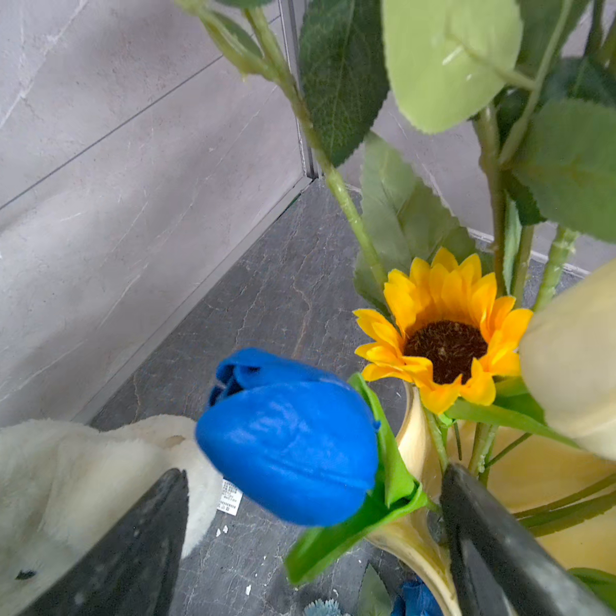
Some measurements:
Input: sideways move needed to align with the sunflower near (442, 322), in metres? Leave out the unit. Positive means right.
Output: 0.061
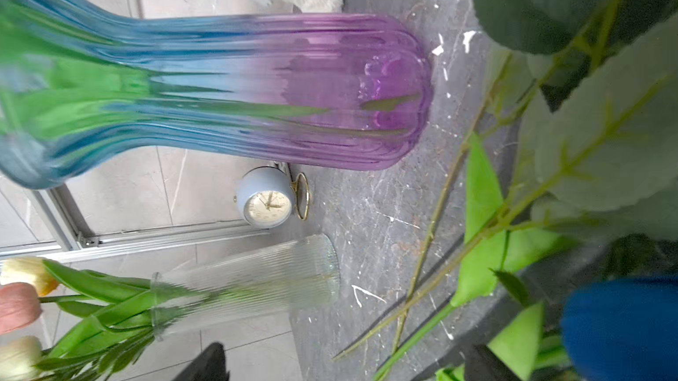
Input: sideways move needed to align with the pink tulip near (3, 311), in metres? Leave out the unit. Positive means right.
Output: -0.275
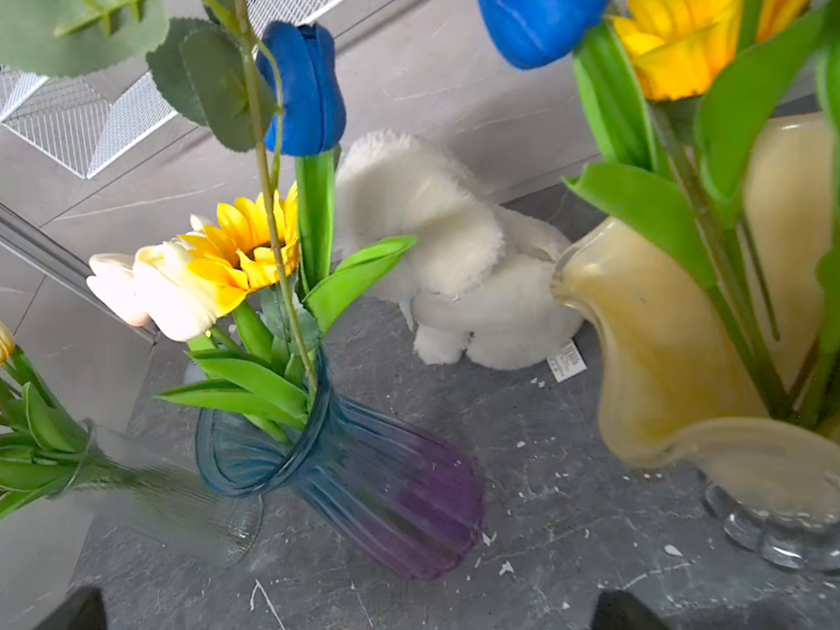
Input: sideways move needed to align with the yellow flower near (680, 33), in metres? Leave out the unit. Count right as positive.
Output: 0.103
